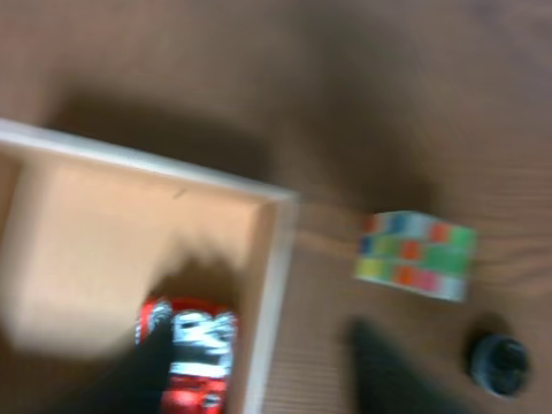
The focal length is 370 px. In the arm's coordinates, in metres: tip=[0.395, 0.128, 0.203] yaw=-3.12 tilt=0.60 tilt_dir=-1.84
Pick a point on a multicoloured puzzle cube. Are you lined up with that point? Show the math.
Multicoloured puzzle cube: pixel (418, 247)
Going straight down, the gripper lands at: (210, 285)
Error right in the picture: about 0.150 m
Error up in the picture: about 0.031 m
Picture right, in the arm's axes = (cos(yaw), sin(yaw)) = (cos(-3.12), sin(-3.12)) = (-1.000, -0.022)
Picture up, in the arm's axes = (-sin(yaw), cos(yaw)) = (0.022, -1.000)
Move = error right * picture right + error up * picture up = 0.150 * (-1.000, -0.022) + 0.031 * (0.022, -1.000) = (-0.149, -0.034) m
Target = tip + move = (0.395, 0.128) + (-0.149, -0.034) = (0.246, 0.094) m
Length of the move = sqrt((-0.149)^2 + (-0.034)^2) = 0.153 m
Lined up (within 0.02 m)? 0.153 >= 0.02, so no
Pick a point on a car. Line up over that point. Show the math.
Car: pixel (202, 321)
Going straight down, the gripper lands at: (210, 285)
Error right in the picture: about -0.007 m
Error up in the picture: about -0.024 m
Picture right, in the arm's axes = (cos(yaw), sin(yaw)) = (cos(-3.12), sin(-3.12)) = (-1.000, -0.022)
Picture up, in the arm's axes = (-sin(yaw), cos(yaw)) = (0.022, -1.000)
Move = error right * picture right + error up * picture up = -0.007 * (-1.000, -0.022) + (-0.024) * (0.022, -1.000) = (0.006, 0.024) m
Target = tip + move = (0.395, 0.128) + (0.006, 0.024) = (0.401, 0.152) m
Length of the move = sqrt(0.006^2 + 0.024^2) = 0.025 m
Lined up before moving (within 0.02 m)? 0.025 >= 0.02, so no
